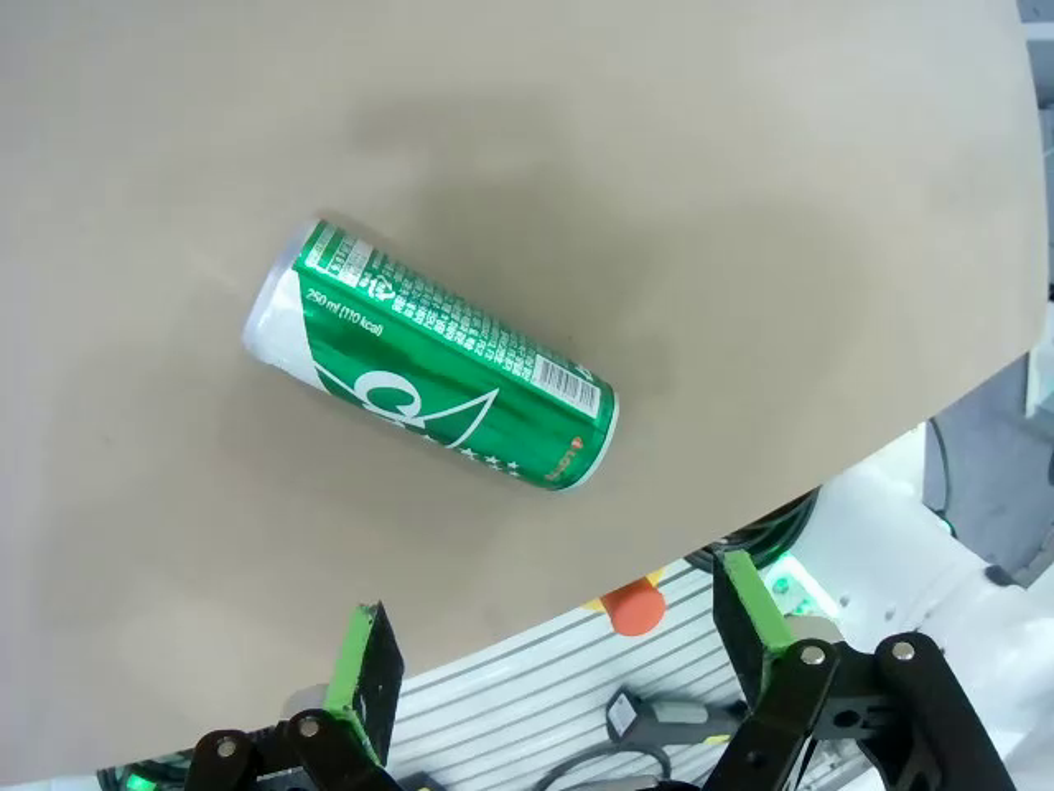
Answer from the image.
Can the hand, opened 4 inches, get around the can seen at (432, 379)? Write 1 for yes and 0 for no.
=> 1
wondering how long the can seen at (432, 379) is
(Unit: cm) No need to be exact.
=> 12
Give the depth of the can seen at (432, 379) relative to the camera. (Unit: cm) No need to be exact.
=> 18
